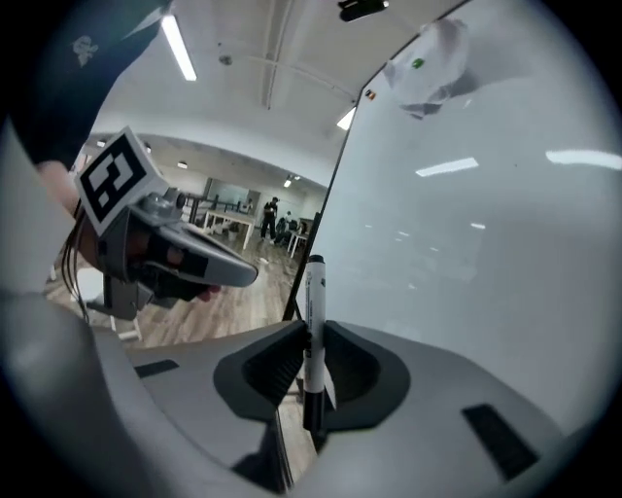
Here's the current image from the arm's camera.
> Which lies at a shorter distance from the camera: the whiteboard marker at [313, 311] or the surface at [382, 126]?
The whiteboard marker at [313, 311], I think.
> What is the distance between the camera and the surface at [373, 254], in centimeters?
Maybe 21 cm.
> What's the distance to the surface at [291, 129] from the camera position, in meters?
Looks like 2.65 m.
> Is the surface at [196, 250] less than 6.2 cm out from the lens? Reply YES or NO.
NO
